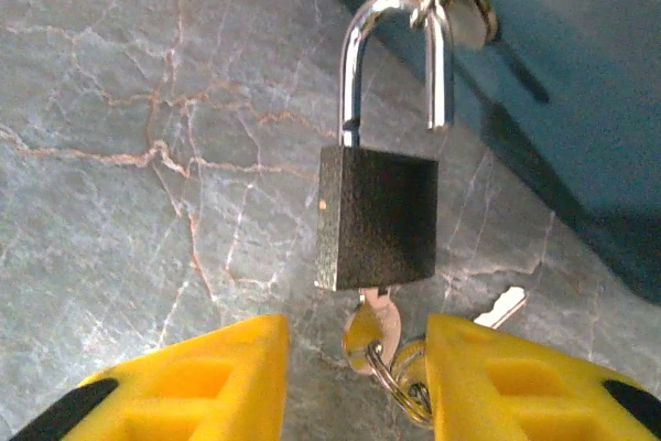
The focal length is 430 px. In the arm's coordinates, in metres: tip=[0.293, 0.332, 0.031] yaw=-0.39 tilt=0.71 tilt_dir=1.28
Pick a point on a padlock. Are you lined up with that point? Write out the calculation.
Padlock: at (377, 217)
Spot straight below the gripper: (362, 329)
Offset right in the picture: about 0.004 m
Offset up in the picture: about 0.023 m
Picture right, in the arm's axes = (cos(yaw), sin(yaw)) = (cos(-0.39), sin(-0.39)) = (0.925, -0.380)
Picture up, in the arm's axes = (-sin(yaw), cos(yaw)) = (0.380, 0.925)
Move = offset right * picture right + offset up * picture up = 0.004 * (0.925, -0.380) + 0.023 * (0.380, 0.925) = (0.012, 0.020) m
Target = tip + move = (0.293, 0.332) + (0.012, 0.020) = (0.305, 0.352) m
Length of the move = sqrt(0.012^2 + 0.020^2) = 0.023 m
Lined up (within 0.02 m)? 0.023 >= 0.02, so no
